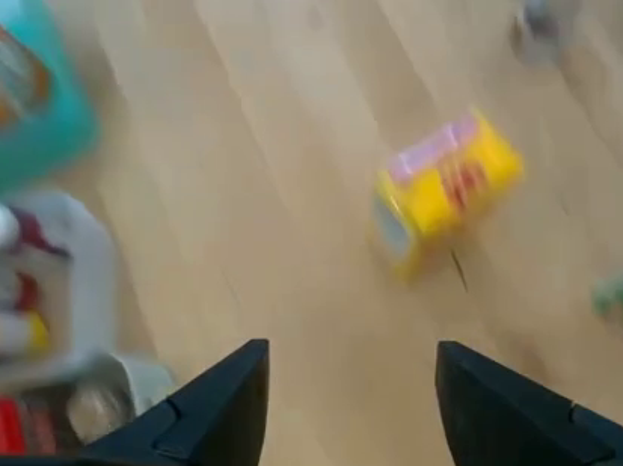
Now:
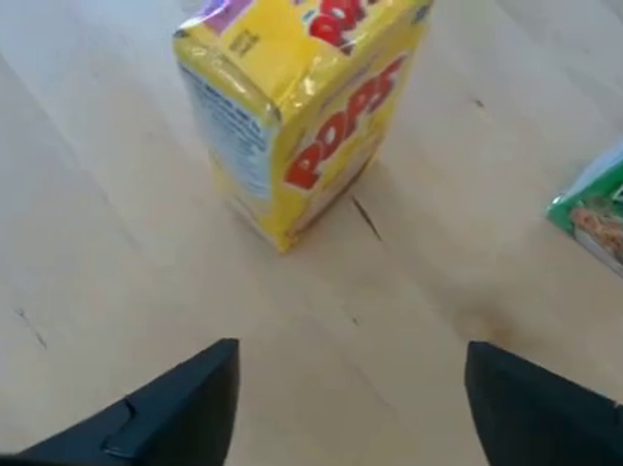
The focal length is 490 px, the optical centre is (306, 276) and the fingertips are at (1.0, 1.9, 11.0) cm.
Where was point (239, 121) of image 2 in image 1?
[396, 225]
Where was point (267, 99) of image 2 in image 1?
[416, 223]
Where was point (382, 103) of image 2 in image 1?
[485, 215]
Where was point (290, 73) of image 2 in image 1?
[431, 214]
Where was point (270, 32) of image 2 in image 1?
[427, 194]
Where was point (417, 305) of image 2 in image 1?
[480, 337]
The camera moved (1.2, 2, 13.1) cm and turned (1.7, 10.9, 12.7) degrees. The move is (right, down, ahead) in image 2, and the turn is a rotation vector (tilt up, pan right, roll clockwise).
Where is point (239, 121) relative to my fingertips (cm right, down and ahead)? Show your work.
In image 1: (396, 225)
Lens distortion: small
Corrected for the turn = (396, 225) rotated by (-1.7, -10.9, -12.7) degrees = (291, 232)
Disparity in y = 232 − 121 = 111 px
Pixels from centre = 232 − 276 = -44 px
Depth = (focal length × move down − pixels from centre × move ahead) / disparity = (490 × 2 − (-44) × 13.1) / 111 = (980 − (-576.4)) / 111 = 1556.4 / 111 = 14.0 cm
Right of the camera = (x − centre x) × depth / focal length = (239 − 306) × 14.0 / 490 = -1.9 cm
Down from the camera = (y − centre y) × depth / focal length = (121 − 276) × 14.0 / 490 = -4.4 cm
Offset = (right, down, depth) − fingertips = (-1.9, -4.4, 14.0) − (1.0, 1.9, 11.0) = (-2.9, -6.3, 3.0) cm
Between the fingers? no
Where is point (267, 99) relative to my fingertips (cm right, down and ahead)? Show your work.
In image 1: (416, 223)
Lens distortion: small
Corrected for the turn = (416, 223) rotated by (-1.7, -10.9, -12.7) degrees = (309, 226)
Disparity in y = 226 − 99 = 127 px
Pixels from centre = 226 − 276 = -50 px
Depth = (focal length × move down − pixels from centre × move ahead) / disparity = (490 × 2 − (-50) × 13.1) / 127 = (980 − (-655)) / 127 = 1635 / 127 = 12.9 cm
Right of the camera = (x − centre x) × depth / focal length = (267 − 306) × 12.9 / 490 = -1.0 cm
Down from the camera = (y − centre y) × depth / focal length = (99 − 276) × 12.9 / 490 = -4.7 cm
Offset = (right, down, depth) − fingertips = (-1.0, -4.7, 12.9) − (1.0, 1.9, 11.0) = (-2.0, -6.6, 1.9) cm
Between the fingers? no
